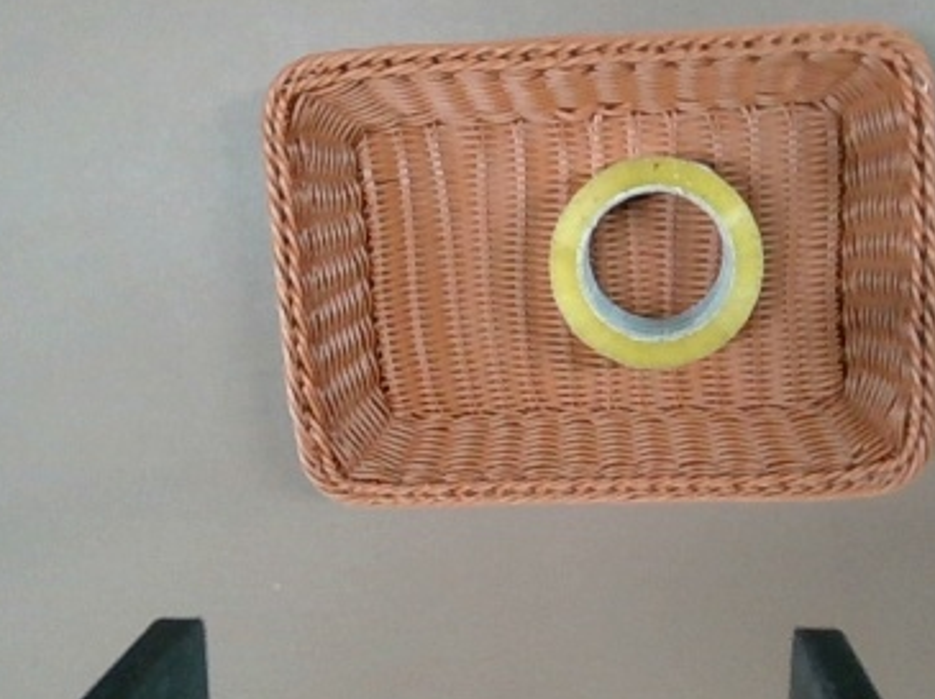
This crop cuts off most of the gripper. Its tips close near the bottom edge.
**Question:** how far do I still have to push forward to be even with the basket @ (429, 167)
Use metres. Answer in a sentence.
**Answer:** The basket @ (429, 167) lies ahead of the gripper tips, along the gripper axis, by 0.420 m.

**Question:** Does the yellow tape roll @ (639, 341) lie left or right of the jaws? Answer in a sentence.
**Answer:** From the hand's current position, the yellow tape roll @ (639, 341) is to the right.

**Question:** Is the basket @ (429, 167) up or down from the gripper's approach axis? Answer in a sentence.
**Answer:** For pointing at the basket @ (429, 167), the required vertical shift in gripper coordinates is up.

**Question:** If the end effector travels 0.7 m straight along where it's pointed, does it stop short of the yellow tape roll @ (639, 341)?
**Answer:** no

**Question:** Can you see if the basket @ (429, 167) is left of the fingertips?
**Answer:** yes

